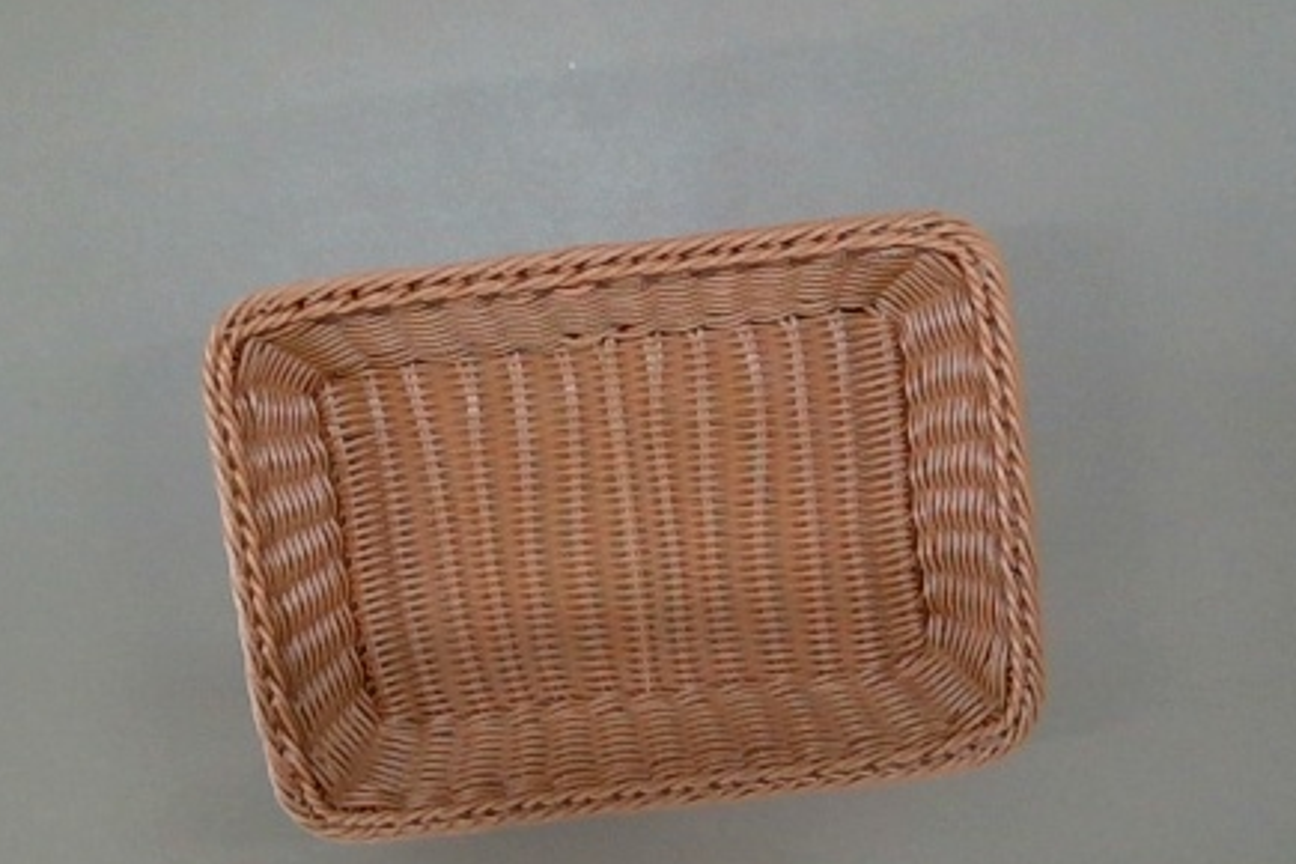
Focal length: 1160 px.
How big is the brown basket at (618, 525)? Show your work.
Physical size ≈ 33.3 cm
Opposite edges: (233, 573), (1026, 480)
Size in the image = √((1026 − 233)² + (573 − 480)²) = 798 px
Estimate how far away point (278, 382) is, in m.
0.502
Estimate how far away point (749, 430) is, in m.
0.539
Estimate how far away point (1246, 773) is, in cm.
57.8
